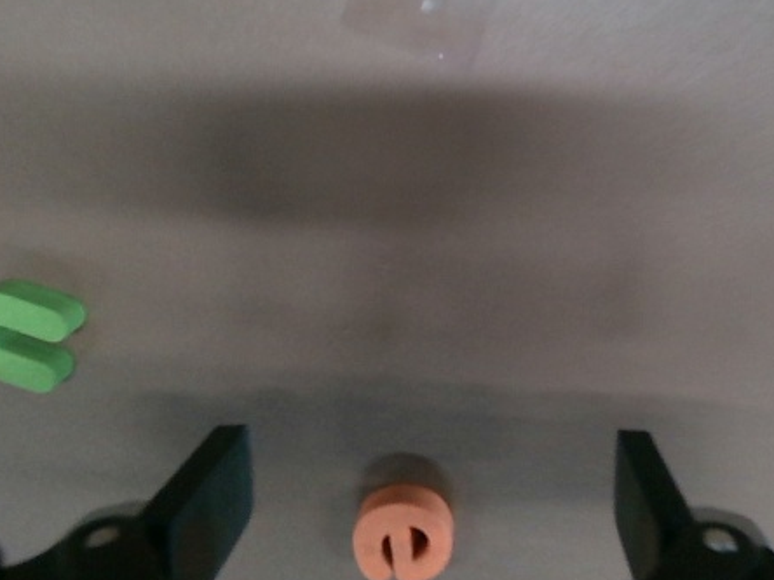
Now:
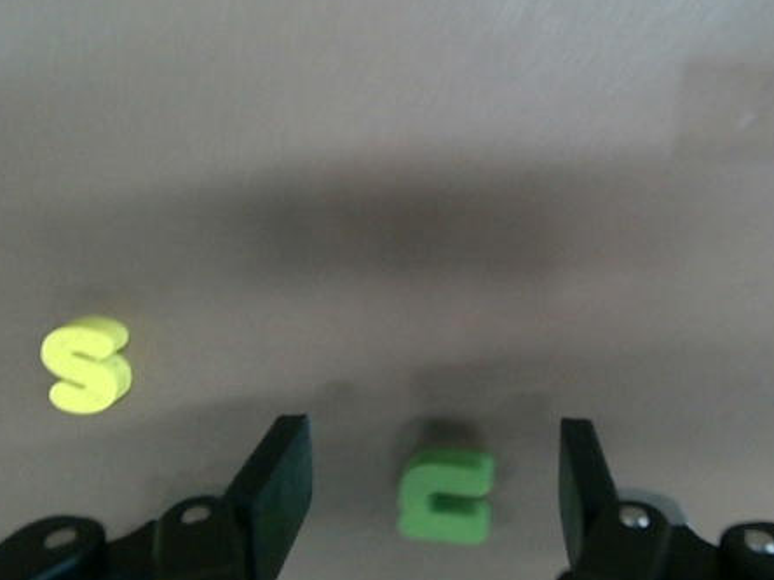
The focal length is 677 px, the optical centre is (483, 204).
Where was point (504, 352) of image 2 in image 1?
[115, 195]
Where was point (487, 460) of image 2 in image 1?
[72, 307]
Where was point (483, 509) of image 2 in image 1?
[58, 358]
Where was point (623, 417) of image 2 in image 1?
[232, 299]
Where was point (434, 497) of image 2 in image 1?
[7, 333]
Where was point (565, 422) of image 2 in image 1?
on the gripper
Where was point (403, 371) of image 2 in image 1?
out of view
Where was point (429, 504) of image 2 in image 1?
out of view
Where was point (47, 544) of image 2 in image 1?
on the gripper
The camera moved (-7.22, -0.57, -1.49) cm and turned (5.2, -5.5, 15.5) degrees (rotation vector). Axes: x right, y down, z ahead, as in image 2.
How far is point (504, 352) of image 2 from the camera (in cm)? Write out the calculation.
In image 1: (115, 195)
Lens distortion: small
Without the rotation = (115, 195) rotated by (-5.2, 5.5, -15.5) degrees = (210, 342)
Disparity in x = 210 - 504 = -294 px
Pixels from centre = 210 - 483 = -273 px
Depth = (focal length * move right - pixels from centre * move ahead) / disparity = (677 * (-7.22) - (-273) * (-1.49)) / (-294) = (-4887.94 - 406.77) / (-294) = -5294.71 / (-294) = 18.0 cm
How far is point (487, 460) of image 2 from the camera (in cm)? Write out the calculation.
In image 1: (72, 307)
Lens distortion: small
Without the rotation = (72, 307) rotated by (-5.2, 5.5, -15.5) degrees = (195, 459)
Disparity in x = 195 - 487 = -292 px
Pixels from centre = 195 - 483 = -288 px
Depth = (focal length * move right - pixels from centre * move ahead) / disparity = (677 * (-7.22) - (-288) * (-1.49)) / (-292) = (-4887.94 - 429.12) / (-292) = -5317.06 / (-292) = 18.2 cm
